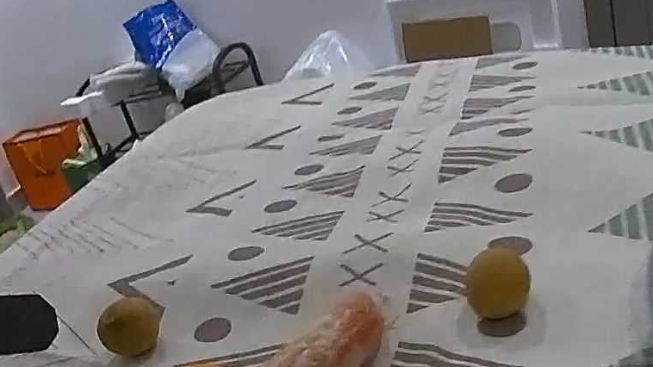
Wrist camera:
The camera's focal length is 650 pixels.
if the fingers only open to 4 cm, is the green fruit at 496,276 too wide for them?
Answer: No
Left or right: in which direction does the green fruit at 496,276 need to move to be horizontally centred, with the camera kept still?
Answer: Left
